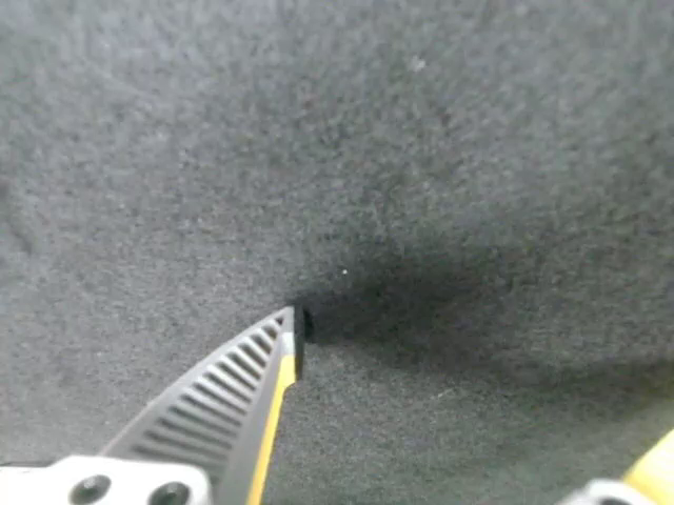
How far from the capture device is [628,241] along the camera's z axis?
0.089 metres

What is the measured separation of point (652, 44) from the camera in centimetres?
6.9

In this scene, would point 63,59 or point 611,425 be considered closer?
point 63,59

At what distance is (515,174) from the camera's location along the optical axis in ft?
0.274

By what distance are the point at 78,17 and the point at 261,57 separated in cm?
3.1

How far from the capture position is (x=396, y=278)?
4.02 inches

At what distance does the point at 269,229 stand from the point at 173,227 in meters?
0.021

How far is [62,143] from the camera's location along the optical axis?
0.309 ft

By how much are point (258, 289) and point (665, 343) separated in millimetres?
89

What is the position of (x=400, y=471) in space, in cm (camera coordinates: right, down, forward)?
(2.4, 7.1, 15.1)

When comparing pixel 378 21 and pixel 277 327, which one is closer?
pixel 378 21

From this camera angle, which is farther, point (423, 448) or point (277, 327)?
point (423, 448)

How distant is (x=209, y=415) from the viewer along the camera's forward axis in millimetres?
87

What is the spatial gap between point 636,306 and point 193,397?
0.090 meters

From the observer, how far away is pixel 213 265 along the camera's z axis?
0.108m

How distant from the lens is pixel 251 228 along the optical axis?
10.0 cm

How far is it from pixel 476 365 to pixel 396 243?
4.1 centimetres

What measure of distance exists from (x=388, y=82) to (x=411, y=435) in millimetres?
102

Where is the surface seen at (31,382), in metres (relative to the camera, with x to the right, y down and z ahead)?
(-0.091, 0.042, 0.149)

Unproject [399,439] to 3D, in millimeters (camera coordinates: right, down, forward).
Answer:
(22, 56, 140)

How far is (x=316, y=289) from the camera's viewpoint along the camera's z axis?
0.108 meters

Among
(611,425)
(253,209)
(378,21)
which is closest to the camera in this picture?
(378,21)

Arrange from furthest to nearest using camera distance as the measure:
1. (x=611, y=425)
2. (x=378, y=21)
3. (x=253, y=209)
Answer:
(x=611, y=425)
(x=253, y=209)
(x=378, y=21)
